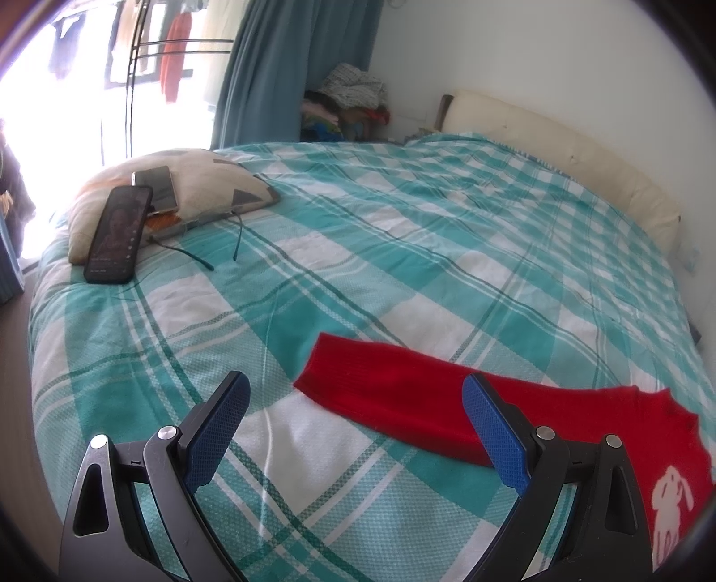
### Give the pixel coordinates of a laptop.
I don't see the laptop anywhere in the frame.

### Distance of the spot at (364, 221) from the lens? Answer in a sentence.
The spot at (364, 221) has a depth from the camera of 44.1 centimeters.

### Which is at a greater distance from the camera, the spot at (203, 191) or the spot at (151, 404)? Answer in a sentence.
Comparing the spot at (151, 404) and the spot at (203, 191), the more distant object is the spot at (203, 191).

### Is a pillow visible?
yes

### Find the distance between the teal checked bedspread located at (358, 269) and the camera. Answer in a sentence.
The depth at the teal checked bedspread located at (358, 269) is 32.9 centimeters.

